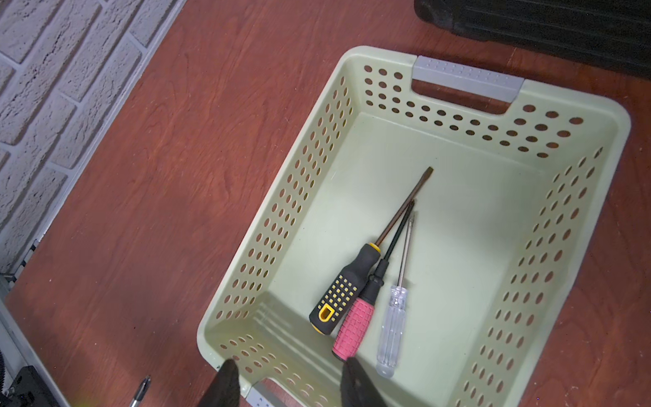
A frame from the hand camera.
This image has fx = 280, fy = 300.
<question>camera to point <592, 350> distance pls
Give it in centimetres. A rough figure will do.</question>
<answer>~24 centimeters.</answer>
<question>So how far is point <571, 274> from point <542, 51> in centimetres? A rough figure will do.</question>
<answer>~23 centimeters.</answer>
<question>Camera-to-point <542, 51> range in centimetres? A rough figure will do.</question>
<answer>~31 centimeters.</answer>
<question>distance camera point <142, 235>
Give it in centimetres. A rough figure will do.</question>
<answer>~37 centimeters.</answer>
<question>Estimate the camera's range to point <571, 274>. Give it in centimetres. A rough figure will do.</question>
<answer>~19 centimeters.</answer>
